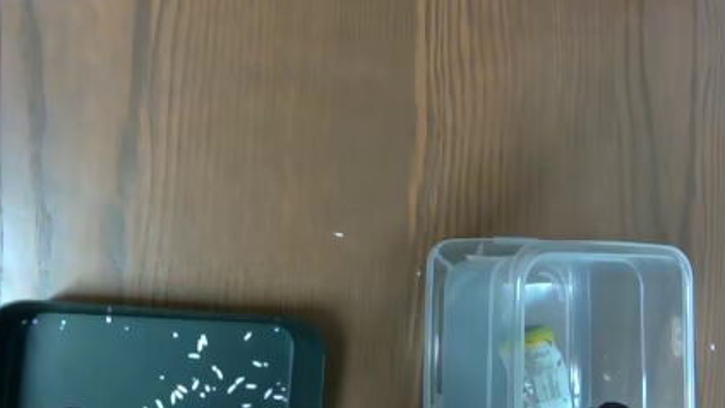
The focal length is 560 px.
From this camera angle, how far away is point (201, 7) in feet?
1.201

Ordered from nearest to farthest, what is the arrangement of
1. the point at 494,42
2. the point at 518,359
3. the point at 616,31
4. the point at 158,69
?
the point at 518,359
the point at 158,69
the point at 494,42
the point at 616,31

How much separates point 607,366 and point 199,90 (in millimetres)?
345

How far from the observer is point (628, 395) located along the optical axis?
387 millimetres

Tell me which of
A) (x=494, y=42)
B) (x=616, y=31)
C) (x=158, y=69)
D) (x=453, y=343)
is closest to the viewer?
(x=158, y=69)

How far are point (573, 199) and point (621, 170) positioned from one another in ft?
0.187

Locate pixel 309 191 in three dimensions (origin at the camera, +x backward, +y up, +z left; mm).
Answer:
(-380, 8, 37)

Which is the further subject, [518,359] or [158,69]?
[158,69]

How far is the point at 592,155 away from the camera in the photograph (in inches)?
18.48

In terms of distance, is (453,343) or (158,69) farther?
(453,343)

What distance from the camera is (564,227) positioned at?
0.453m

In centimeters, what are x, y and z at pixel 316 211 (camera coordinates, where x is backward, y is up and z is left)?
(-38.0, -0.6, 3.2)

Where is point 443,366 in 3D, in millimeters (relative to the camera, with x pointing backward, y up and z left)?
(-395, -116, -57)

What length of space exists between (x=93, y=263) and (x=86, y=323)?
36 mm

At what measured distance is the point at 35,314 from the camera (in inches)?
12.27

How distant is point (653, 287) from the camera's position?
0.368 meters

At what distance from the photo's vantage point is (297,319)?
14.36 inches

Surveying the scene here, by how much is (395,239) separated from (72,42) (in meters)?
0.243

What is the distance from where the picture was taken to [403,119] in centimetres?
41.1

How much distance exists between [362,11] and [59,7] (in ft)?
0.650

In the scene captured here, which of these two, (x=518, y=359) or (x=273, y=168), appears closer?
(x=518, y=359)

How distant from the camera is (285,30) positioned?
38.5 centimetres

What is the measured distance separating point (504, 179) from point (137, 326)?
0.933 ft
